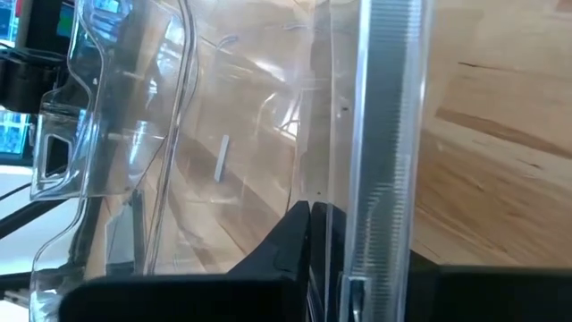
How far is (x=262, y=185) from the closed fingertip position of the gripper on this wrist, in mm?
96

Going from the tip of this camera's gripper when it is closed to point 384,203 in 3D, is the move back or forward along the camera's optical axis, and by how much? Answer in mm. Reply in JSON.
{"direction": "back", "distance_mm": 51}

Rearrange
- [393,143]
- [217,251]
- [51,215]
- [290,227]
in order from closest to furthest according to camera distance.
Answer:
[393,143] < [290,227] < [217,251] < [51,215]

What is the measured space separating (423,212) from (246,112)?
149 mm

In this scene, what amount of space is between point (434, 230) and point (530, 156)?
4.2cm

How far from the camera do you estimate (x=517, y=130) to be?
0.10 metres

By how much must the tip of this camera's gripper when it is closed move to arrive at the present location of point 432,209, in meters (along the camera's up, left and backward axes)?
(-0.001, -0.050, -0.011)

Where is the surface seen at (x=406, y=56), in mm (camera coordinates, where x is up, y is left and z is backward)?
(21, -23, -56)

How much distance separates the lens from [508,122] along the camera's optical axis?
0.343 feet

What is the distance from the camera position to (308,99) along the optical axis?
0.18 meters

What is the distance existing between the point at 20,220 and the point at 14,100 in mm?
211

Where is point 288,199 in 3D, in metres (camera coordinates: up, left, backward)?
(-0.023, -0.001, -0.181)

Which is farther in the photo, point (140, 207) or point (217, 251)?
point (140, 207)

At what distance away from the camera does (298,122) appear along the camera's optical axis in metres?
0.18

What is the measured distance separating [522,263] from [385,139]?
0.268 feet

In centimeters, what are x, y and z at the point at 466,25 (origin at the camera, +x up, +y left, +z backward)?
(5.6, -7.4, -11.9)

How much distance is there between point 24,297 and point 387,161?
0.68 m

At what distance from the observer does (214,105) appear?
265 millimetres

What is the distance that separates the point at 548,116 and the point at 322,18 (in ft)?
0.42

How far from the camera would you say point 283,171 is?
187 mm

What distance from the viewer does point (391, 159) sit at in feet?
0.19

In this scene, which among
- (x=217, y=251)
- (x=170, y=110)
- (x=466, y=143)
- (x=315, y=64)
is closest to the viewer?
(x=466, y=143)

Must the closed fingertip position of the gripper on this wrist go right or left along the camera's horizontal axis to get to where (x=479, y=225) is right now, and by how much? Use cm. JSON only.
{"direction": "right", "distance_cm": 6.1}

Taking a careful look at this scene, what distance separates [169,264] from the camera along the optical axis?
29.0 cm

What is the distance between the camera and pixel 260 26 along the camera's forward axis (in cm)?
22.4

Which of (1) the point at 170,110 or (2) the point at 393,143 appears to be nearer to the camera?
(2) the point at 393,143

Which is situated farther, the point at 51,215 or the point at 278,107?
the point at 51,215
